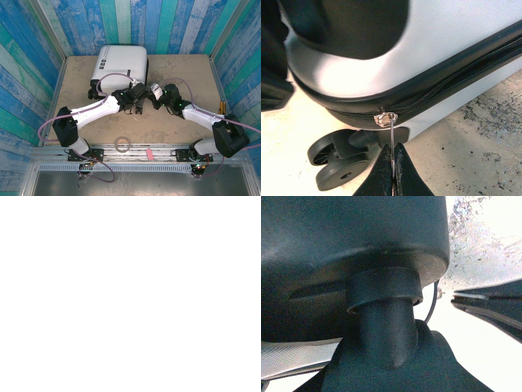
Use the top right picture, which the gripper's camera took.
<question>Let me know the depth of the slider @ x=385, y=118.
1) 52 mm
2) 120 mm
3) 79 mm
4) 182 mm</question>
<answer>2) 120 mm</answer>
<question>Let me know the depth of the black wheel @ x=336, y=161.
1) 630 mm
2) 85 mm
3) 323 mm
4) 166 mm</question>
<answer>4) 166 mm</answer>
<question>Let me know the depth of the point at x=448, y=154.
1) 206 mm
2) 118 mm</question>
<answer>1) 206 mm</answer>
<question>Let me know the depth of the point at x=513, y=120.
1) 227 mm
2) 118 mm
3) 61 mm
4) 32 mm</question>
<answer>1) 227 mm</answer>
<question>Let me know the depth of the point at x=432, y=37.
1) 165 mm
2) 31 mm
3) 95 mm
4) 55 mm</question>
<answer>3) 95 mm</answer>
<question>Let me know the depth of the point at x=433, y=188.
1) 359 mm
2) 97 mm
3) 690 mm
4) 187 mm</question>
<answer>4) 187 mm</answer>
